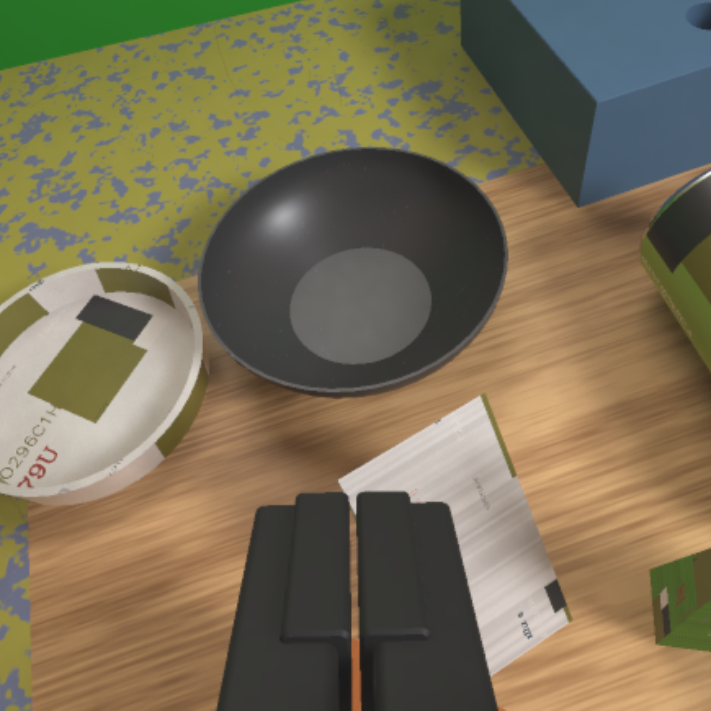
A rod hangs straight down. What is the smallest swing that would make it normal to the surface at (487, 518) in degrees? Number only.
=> 57
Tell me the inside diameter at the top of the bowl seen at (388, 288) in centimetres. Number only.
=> 12.3
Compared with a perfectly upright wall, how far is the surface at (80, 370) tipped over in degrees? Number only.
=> 90
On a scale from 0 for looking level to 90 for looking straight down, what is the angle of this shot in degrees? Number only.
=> 58
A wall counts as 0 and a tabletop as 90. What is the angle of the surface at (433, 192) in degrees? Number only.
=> 35
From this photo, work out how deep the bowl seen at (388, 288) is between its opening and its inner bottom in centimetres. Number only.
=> 3.4
